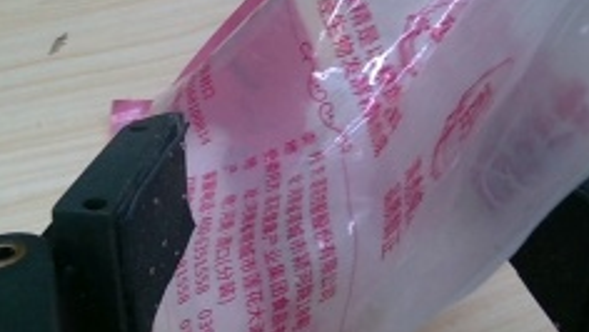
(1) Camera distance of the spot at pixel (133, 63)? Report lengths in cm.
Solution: ~25 cm
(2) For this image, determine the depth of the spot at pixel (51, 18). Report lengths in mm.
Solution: ~276 mm
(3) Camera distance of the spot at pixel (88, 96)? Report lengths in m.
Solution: ~0.24 m
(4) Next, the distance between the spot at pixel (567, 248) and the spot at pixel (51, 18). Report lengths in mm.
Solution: ~271 mm
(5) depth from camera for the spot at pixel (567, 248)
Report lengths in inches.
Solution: ~3 in
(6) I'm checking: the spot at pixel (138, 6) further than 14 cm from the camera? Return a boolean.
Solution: True
